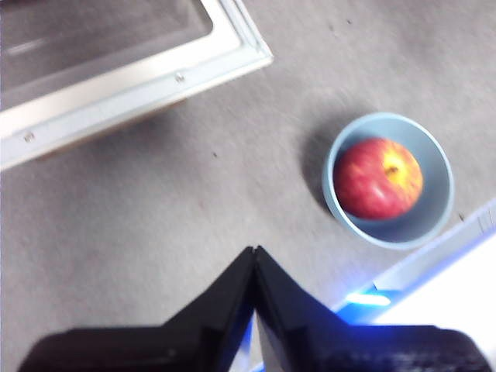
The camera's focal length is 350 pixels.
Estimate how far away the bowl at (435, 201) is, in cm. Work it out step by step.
Physical size ≈ 11.9 cm
Edges: (334, 141), (446, 221)
Apparent size = √((446 − 334)² + (221 − 141)²) = 138 px
Depth = focal length × physical size / apparent size = 350 × 11.9 / 138 = 30.2 cm
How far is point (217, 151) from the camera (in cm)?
33.4
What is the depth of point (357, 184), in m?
0.30
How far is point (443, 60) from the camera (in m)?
0.41
